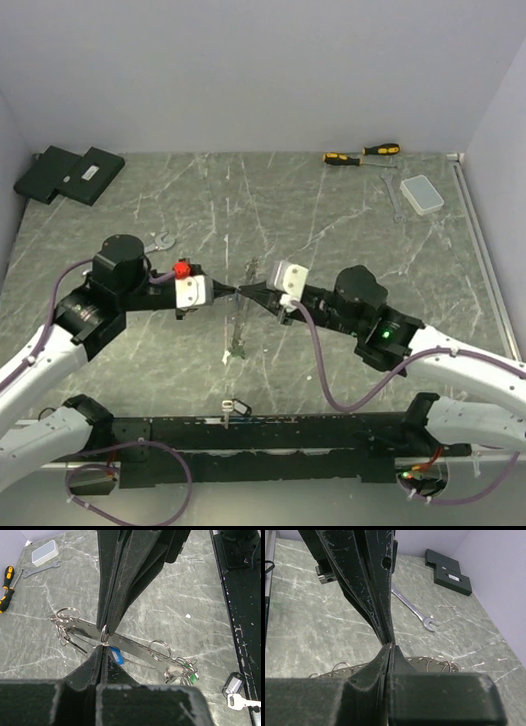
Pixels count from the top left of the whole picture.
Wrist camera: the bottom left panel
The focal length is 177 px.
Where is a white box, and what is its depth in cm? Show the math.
Position in the image: (44, 552)
Edge pixels: (31, 561), (57, 546)
Size in pixels = √((57 − 31)² + (561 − 546)²) = 30 px
True size ≈ 11.2 cm
Depth = focal length × true size / size in pixels = 177 × 11.2 / 30 = 66.1 cm
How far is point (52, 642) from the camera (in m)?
0.480
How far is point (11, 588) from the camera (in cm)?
64.0
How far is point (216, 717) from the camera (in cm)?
28.5
